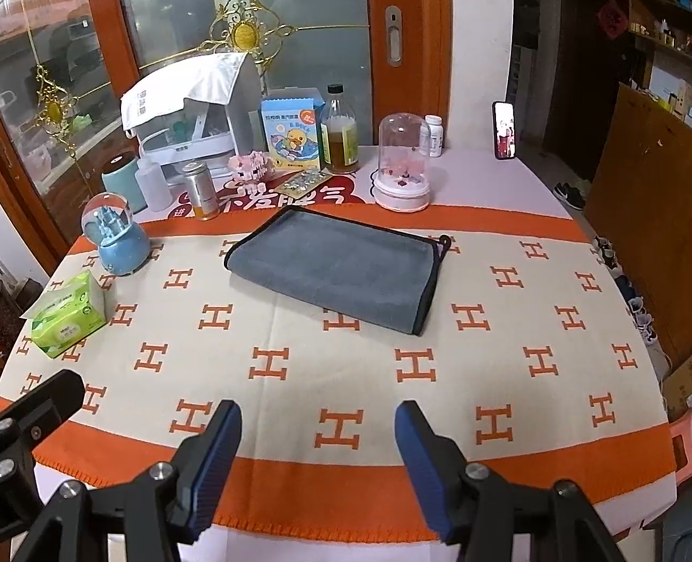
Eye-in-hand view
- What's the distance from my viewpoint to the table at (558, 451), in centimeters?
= 28.0
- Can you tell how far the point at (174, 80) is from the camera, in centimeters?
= 53.5
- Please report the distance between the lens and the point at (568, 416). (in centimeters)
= 30.8
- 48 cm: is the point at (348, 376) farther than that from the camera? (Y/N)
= N
